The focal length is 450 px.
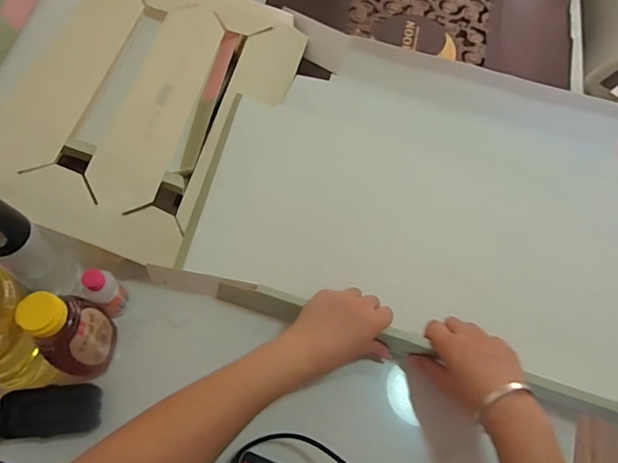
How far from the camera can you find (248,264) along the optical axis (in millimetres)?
738

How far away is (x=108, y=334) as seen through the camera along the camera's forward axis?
0.506 meters

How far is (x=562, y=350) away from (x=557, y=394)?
0.166 metres

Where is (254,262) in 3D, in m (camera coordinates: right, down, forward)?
(-0.094, 0.052, 0.743)

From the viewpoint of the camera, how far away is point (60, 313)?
0.405m

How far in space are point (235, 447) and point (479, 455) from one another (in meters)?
0.263

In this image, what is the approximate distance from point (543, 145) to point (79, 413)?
718 millimetres

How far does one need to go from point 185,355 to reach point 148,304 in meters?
0.081

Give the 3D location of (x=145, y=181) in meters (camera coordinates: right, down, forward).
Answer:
(-0.200, -0.061, 0.536)

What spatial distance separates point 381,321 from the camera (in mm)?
492

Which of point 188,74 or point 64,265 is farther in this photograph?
point 188,74

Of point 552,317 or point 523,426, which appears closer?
point 523,426

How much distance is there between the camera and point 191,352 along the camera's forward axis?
0.539 m

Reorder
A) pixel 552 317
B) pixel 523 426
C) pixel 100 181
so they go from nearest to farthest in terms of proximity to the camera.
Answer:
1. pixel 523 426
2. pixel 100 181
3. pixel 552 317

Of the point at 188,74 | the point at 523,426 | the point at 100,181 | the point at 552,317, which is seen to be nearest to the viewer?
the point at 523,426

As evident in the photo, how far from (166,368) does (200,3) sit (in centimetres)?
52.1

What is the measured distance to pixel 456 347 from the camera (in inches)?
18.50

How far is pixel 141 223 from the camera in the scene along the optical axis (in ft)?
1.762

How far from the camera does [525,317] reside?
0.721 meters

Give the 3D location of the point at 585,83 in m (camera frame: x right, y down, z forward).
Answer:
(0.424, -0.230, 0.757)

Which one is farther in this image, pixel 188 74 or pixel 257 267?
pixel 257 267

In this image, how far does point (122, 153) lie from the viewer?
20.95 inches

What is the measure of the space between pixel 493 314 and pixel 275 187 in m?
0.399
